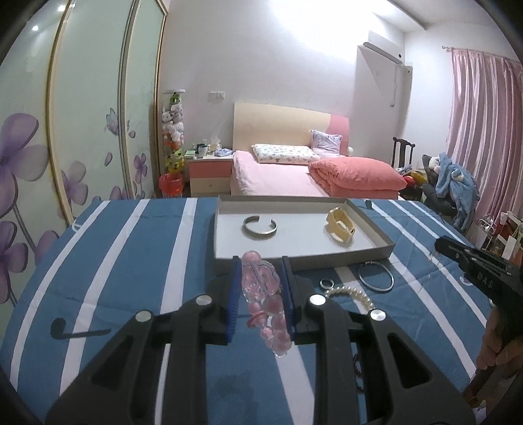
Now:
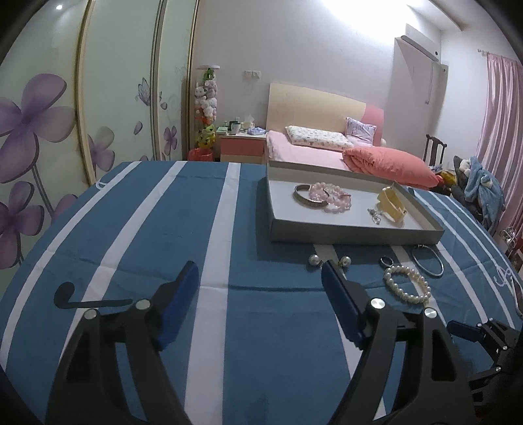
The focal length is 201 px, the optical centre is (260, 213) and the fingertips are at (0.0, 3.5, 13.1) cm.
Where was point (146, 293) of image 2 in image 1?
[121, 323]
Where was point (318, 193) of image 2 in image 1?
[267, 223]
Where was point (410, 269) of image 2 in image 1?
[351, 289]
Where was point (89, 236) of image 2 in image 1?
[72, 277]
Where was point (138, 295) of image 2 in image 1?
[115, 325]
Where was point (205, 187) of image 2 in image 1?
[164, 226]
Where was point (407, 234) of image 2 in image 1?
[349, 255]
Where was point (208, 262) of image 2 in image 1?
[166, 295]
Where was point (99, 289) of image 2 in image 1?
[85, 322]
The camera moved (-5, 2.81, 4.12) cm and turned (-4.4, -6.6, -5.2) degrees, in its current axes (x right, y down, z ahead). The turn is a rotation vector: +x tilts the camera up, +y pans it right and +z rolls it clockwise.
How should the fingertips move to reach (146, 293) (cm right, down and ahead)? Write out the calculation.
Match in image 1: (121, 323)
Lens distortion: too large to triangulate
Depth by eye ~ 16.4 cm
Right of the camera ~ -11.3 cm
Down from the camera ~ 7.9 cm
From the fingertips = (right, down, depth) - fingertips = (-11.3, 7.9, 16.4) - (0.0, 3.5, 13.1) = (-11.3, 4.4, 3.3) cm
If I closed now, would that point be between the fingertips? no
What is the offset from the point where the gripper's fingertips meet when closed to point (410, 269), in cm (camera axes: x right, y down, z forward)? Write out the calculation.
Match in image 1: (351, 289)
Lens distortion: too large to triangulate
Depth by eye ~ 21.0 cm
Right of the camera ~ 20.3 cm
Down from the camera ~ 7.7 cm
From the fingertips = (right, down, depth) - fingertips = (20.3, 7.7, 21.0) - (0.0, 3.5, 13.1) = (20.3, 4.2, 7.9) cm
If I closed now, would that point be between the fingertips? no
